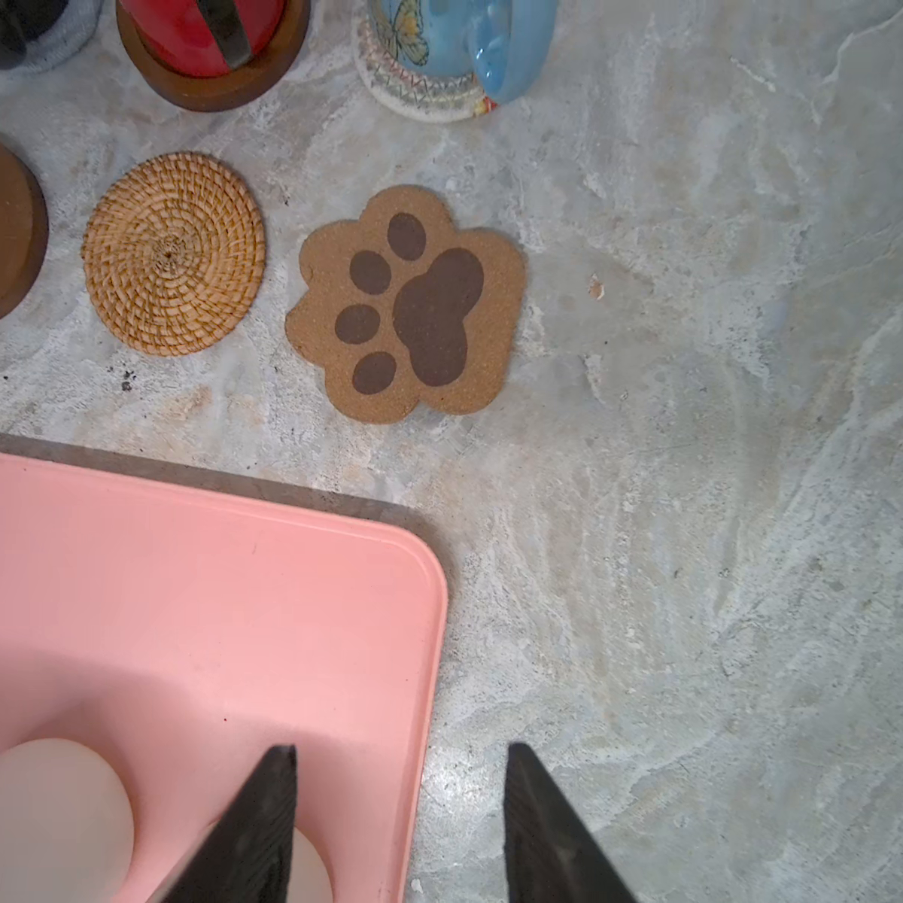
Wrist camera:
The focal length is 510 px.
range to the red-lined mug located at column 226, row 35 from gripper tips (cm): 27.5
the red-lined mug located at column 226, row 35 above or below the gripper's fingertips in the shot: above
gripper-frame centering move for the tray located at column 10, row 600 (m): left 0.214, down 0.098
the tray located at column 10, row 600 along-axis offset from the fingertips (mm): 174
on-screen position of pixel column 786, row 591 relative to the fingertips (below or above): above
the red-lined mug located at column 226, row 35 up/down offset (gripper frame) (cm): up 15.2
